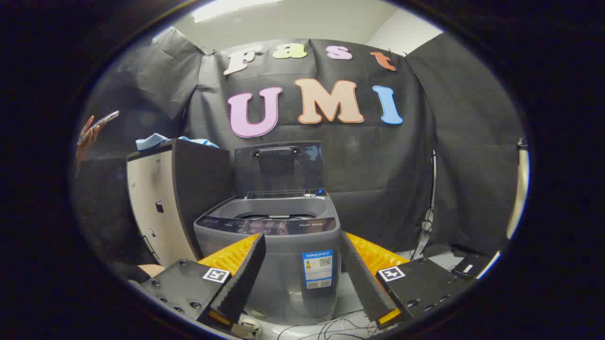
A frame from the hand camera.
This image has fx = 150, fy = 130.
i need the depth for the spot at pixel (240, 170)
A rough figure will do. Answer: 58 cm
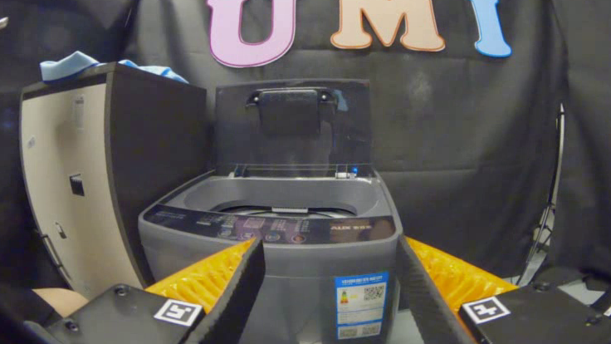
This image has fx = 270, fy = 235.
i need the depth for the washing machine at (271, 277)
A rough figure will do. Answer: 28 cm
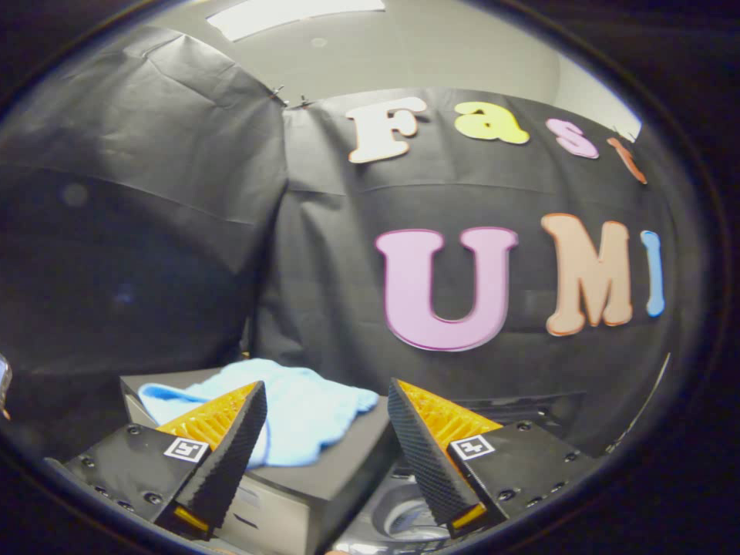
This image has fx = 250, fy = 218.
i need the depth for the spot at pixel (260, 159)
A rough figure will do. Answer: 61 cm
